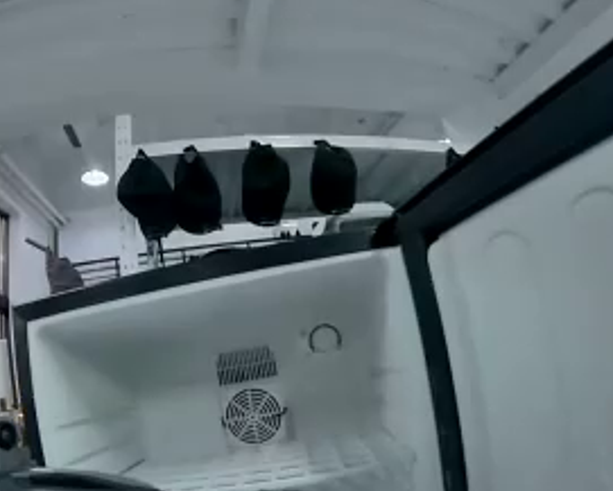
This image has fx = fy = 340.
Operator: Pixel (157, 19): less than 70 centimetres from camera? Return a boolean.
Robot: False
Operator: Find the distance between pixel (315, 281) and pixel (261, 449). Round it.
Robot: 28 centimetres
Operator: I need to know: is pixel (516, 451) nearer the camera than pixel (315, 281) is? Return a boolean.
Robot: True
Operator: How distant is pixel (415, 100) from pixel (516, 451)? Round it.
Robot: 265 centimetres
